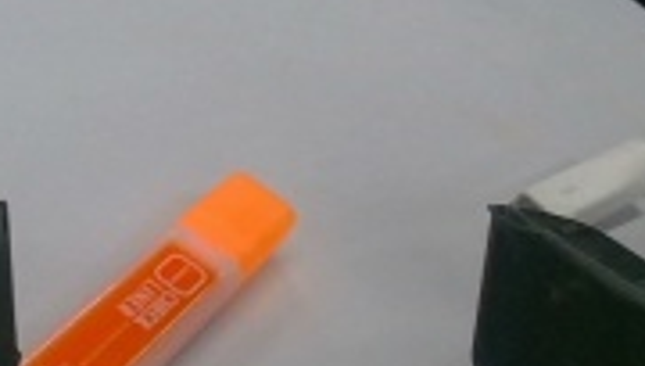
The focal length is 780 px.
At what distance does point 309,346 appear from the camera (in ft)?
0.762

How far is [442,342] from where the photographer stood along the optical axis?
0.843 ft

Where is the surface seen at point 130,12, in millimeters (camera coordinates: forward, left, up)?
(338, 84, 75)

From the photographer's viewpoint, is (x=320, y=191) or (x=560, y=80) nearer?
(x=320, y=191)

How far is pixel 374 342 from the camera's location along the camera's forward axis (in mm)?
244

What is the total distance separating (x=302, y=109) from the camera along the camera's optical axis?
331 millimetres

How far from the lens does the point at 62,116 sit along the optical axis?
267 millimetres

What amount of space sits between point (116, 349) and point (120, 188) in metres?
0.081

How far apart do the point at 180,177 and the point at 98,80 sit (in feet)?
0.189

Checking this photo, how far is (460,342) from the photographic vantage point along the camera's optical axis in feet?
0.856

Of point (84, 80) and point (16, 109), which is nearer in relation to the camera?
point (16, 109)

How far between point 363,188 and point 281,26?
0.113m

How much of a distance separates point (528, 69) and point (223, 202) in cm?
25.8

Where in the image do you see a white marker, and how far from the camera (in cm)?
[596, 177], 33.3 cm

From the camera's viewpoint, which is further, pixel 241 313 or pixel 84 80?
pixel 84 80

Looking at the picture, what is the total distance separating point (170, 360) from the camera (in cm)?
20.6

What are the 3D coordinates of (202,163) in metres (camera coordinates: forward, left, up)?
(0.277, 0.043, 0.007)

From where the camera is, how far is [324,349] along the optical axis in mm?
233

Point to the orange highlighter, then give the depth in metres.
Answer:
(152, 321), 0.193 metres
